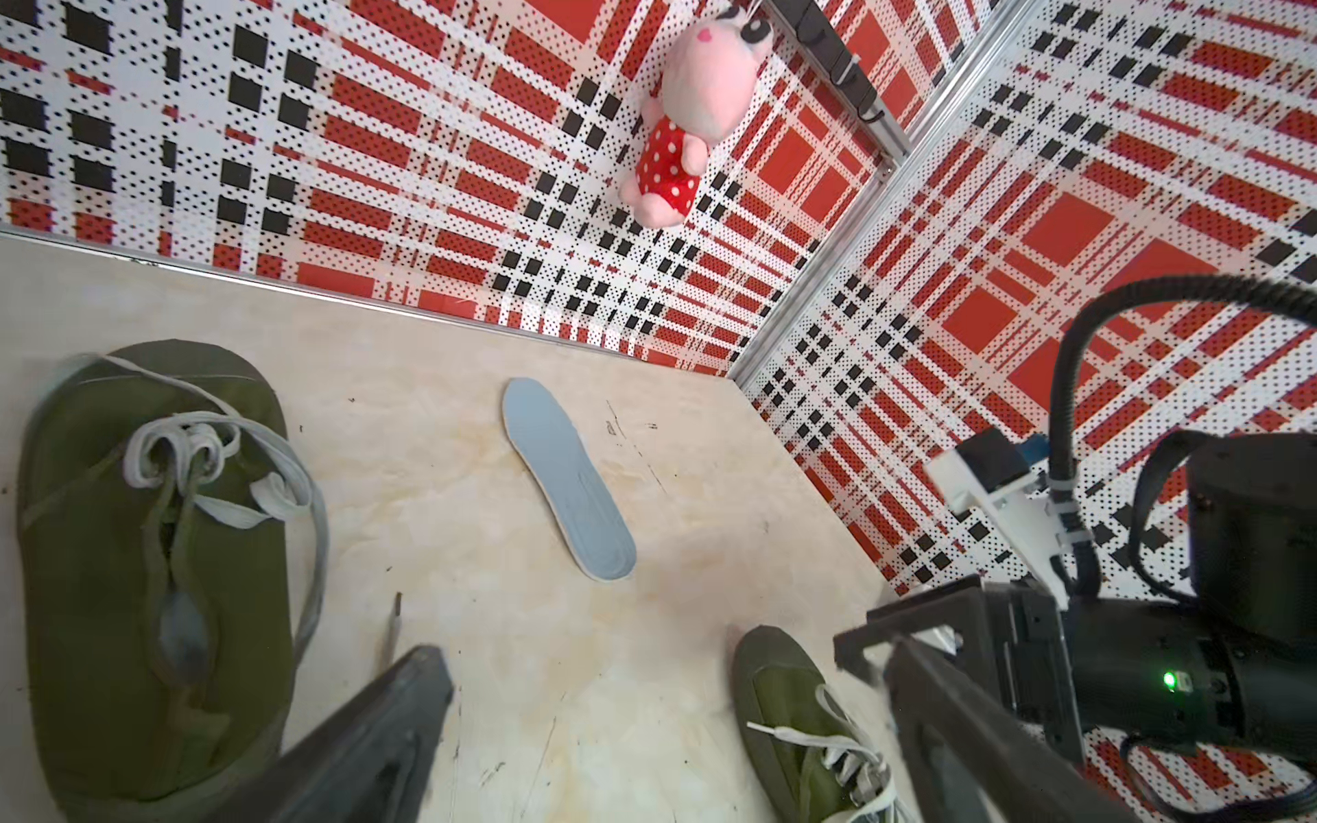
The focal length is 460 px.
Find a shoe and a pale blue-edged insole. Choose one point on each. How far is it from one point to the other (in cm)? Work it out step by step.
Shoe: pixel (825, 776), depth: about 31.3 cm
Pale blue-edged insole: pixel (542, 433), depth: about 47.2 cm
Offset across the image: about 31.4 cm
Depth offset = 47.2 - 31.3 = 15.9 cm
Total distance = sqrt(offset across the image^2 + depth offset^2) = sqrt(31.4^2 + 15.9^2) = 35.2 cm
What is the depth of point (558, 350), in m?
0.62
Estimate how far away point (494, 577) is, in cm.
34.2
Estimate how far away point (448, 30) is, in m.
0.40
